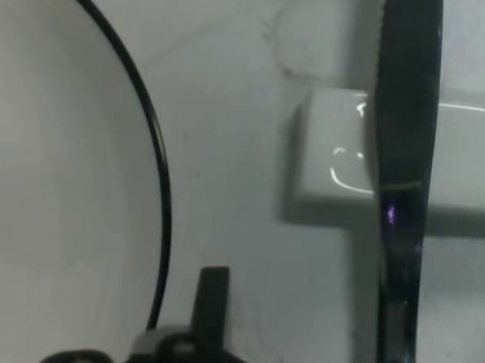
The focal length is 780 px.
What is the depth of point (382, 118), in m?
0.207
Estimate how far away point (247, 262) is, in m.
0.215
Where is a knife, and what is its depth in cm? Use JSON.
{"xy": [406, 93], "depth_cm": 20.7}
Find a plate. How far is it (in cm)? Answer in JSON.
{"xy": [13, 190], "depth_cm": 21.5}
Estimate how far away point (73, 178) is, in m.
0.215
